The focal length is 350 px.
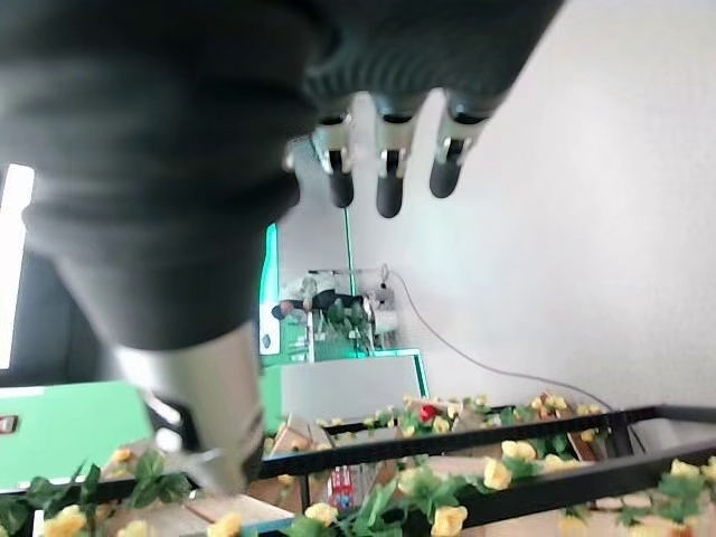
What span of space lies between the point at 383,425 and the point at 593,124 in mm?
1202

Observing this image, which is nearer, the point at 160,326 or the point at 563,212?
the point at 160,326

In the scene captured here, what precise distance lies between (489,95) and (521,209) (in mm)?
1470

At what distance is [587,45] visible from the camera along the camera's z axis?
107.9 centimetres

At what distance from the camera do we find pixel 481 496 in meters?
0.38

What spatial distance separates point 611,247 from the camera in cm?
101.8

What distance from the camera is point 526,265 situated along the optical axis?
53.98 inches

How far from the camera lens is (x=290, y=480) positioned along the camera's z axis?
26.96 inches

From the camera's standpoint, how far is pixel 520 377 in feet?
4.68

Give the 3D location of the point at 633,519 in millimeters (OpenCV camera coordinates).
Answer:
(331, 264, 394)

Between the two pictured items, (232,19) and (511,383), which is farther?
(511,383)

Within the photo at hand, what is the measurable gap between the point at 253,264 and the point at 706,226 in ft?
3.64

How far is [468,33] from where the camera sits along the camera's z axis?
0.07 metres

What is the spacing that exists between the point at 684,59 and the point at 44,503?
1.59 meters

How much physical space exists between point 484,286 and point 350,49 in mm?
1709

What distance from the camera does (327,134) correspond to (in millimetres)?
148

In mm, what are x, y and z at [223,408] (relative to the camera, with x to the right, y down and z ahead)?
(-26, 28, 79)

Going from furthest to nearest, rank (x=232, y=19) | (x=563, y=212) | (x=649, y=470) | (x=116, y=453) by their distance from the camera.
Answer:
(x=563, y=212), (x=116, y=453), (x=649, y=470), (x=232, y=19)

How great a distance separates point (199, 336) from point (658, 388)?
1212 millimetres

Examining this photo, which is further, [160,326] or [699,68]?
[699,68]

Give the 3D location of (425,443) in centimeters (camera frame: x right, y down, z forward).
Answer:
(17.7, 33.1, 74.3)

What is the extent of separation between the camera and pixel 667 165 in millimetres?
865

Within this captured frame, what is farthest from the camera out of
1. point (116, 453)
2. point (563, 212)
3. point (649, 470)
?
point (563, 212)
